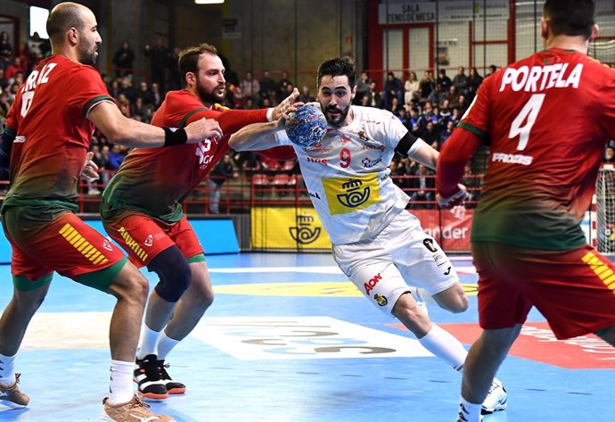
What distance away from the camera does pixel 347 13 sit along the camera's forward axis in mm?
32406

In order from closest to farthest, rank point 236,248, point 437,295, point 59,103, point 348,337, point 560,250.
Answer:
point 560,250
point 59,103
point 437,295
point 348,337
point 236,248

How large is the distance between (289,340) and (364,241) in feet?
7.66

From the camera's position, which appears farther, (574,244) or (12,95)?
(12,95)

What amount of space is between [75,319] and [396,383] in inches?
192

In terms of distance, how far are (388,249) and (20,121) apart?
2519 mm

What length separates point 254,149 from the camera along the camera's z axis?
6379mm

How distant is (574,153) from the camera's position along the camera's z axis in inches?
159

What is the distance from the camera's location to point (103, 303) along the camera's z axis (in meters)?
11.9

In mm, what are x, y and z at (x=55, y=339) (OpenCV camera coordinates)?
(-2341, 1193, 8648)

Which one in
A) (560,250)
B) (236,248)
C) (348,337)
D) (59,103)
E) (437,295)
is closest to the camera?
(560,250)

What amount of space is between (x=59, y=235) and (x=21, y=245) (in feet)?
0.94

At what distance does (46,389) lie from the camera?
6.34m

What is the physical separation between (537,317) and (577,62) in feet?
21.6

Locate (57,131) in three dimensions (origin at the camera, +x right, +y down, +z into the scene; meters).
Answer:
(-1.41, -0.45, 5.23)

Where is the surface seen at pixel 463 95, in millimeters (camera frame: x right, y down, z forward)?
(4385, -3223, 26078)

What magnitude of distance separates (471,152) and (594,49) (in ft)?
89.7

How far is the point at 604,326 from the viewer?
13.0 feet

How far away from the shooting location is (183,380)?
22.0 feet

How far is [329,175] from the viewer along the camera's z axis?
21.2ft

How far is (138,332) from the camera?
17.0ft

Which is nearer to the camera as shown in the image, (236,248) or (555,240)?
(555,240)

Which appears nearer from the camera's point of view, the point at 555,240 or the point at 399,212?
the point at 555,240
